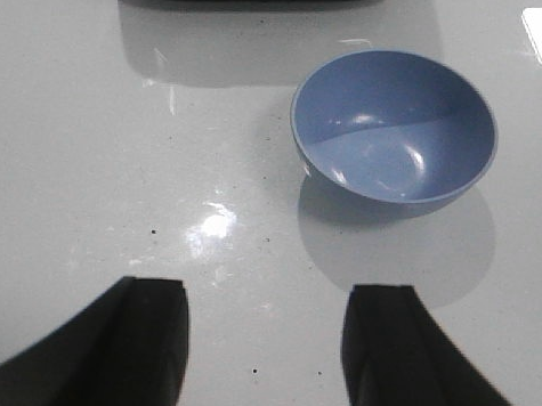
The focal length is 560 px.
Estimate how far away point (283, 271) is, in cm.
36.2
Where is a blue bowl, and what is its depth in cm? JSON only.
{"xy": [391, 128], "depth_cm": 42.5}
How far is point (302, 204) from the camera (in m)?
0.39
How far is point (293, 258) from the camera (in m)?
0.37
